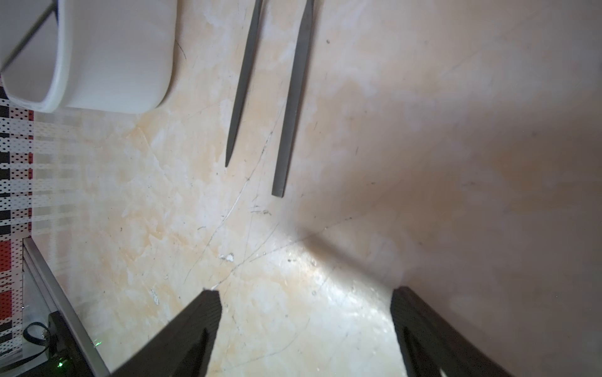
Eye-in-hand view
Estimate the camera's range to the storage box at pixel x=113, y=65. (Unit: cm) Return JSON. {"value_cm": 13.1}
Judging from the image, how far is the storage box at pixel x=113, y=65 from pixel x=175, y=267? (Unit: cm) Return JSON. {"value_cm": 14.7}
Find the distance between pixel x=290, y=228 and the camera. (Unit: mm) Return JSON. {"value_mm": 127}
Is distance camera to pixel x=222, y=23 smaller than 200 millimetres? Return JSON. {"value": true}
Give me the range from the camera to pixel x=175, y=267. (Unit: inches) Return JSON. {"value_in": 7.3}
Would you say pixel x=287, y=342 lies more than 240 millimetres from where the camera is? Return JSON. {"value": false}
